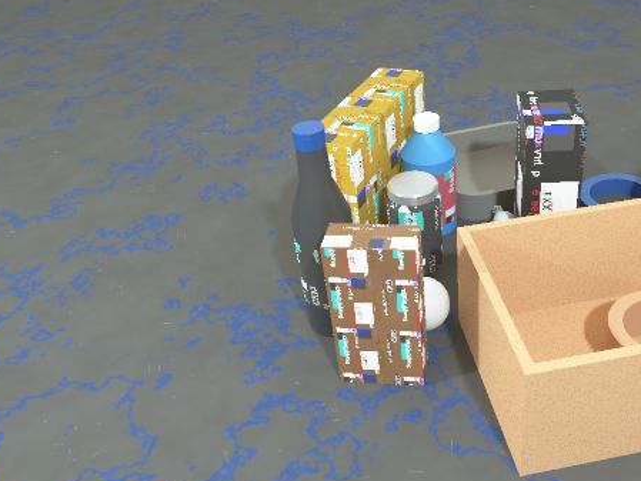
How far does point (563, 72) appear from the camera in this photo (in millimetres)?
1233

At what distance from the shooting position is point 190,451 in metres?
0.640

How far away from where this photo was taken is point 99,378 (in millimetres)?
734

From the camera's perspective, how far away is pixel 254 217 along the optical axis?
951 millimetres

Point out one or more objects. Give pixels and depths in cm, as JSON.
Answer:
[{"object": "box", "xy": [548, 152], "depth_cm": 72.2}, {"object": "jar", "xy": [419, 209], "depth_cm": 74.1}, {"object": "bottle", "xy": [314, 217], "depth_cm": 65.4}]

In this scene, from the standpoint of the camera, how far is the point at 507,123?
1007 mm

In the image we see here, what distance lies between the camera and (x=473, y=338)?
2.194 feet

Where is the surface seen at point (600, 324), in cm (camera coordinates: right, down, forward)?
(29.0, 8.7, 68.9)

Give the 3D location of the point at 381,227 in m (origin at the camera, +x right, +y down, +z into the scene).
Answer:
(0.054, -0.012, 0.601)

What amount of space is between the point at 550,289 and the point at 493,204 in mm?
188

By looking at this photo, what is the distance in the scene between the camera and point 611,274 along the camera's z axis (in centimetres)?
70.3

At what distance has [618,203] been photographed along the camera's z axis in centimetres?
66.0
